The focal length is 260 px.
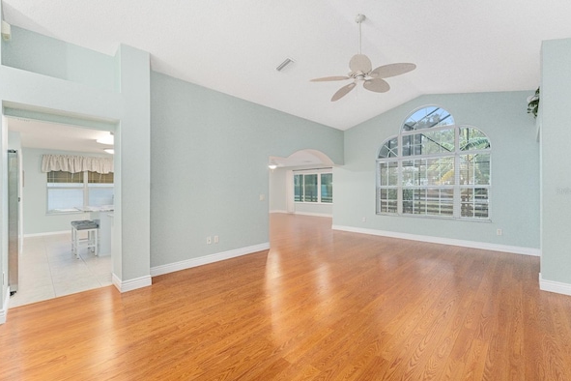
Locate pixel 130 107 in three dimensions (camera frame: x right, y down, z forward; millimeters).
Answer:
(-1899, -1012, 3132)

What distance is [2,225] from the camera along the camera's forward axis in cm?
238

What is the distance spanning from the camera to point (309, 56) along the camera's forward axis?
3749mm

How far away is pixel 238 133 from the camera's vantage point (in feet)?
15.2

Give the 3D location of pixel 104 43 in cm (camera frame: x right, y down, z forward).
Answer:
(-212, -172, 298)

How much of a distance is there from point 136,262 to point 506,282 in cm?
482

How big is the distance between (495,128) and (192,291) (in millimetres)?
6189

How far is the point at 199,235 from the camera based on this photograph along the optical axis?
13.5ft

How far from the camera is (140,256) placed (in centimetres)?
324

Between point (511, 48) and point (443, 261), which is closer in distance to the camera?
point (511, 48)

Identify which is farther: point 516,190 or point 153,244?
point 516,190

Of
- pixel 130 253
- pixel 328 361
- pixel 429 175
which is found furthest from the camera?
pixel 429 175

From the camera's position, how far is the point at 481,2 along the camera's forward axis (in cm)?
264

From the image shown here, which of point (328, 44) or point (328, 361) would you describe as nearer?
point (328, 361)

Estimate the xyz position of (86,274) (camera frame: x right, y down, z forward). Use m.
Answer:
(-2.88, 1.21, 3.68)

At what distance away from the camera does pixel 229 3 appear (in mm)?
2671

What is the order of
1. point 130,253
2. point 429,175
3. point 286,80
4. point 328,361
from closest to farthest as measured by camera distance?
1. point 328,361
2. point 130,253
3. point 286,80
4. point 429,175

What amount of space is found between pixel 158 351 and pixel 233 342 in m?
0.56

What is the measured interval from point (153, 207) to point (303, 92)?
322cm

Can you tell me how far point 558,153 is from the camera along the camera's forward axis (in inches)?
123

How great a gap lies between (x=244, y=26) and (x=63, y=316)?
11.8 feet

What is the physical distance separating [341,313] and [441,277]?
195 cm

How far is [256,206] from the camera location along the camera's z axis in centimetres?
499
